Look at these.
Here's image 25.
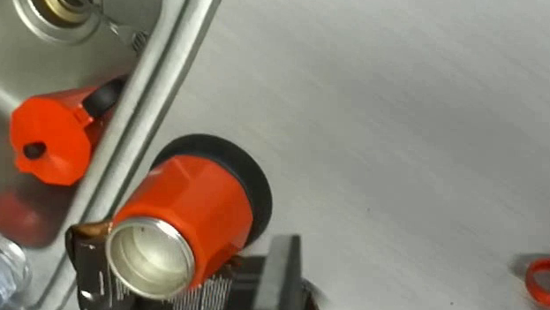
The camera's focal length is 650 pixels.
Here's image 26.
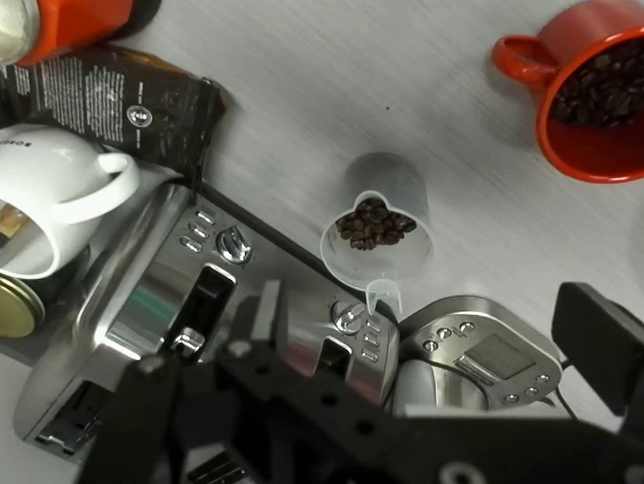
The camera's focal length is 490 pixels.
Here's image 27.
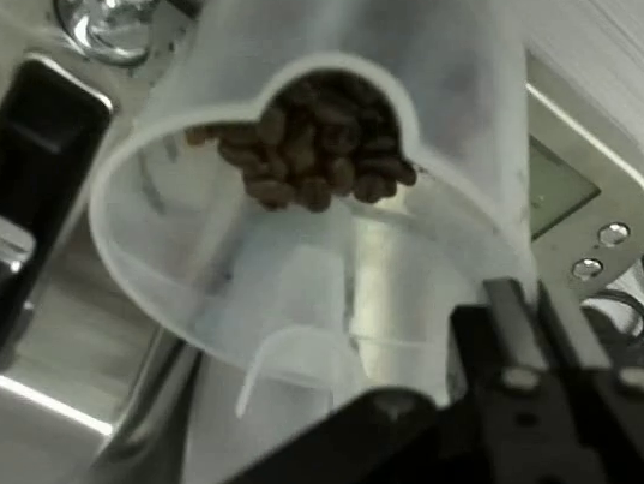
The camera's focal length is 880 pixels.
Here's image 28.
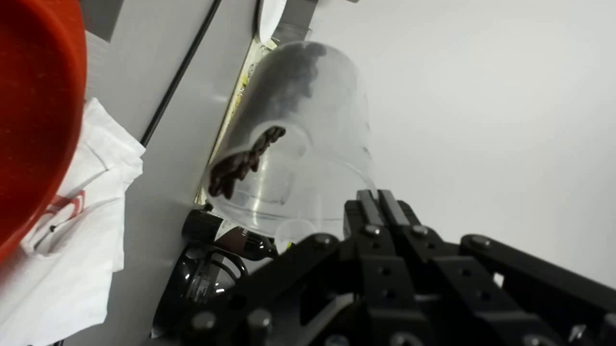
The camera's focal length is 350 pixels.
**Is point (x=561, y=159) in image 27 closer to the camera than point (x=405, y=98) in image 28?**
Yes.

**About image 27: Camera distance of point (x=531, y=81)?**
326 mm.

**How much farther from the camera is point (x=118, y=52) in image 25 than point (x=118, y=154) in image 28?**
429 mm.

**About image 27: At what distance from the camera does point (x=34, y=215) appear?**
239 mm.

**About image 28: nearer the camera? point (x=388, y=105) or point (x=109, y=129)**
Point (x=109, y=129).

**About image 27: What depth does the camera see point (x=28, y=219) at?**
237 mm.

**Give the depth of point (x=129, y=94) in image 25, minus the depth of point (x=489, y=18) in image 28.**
-501 mm.

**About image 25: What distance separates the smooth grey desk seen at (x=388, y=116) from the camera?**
507 mm.

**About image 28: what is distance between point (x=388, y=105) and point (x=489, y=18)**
407 mm.

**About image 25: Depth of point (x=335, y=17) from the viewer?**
493 mm.

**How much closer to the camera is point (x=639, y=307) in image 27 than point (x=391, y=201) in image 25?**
94 mm.

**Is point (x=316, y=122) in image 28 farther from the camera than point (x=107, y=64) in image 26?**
No.

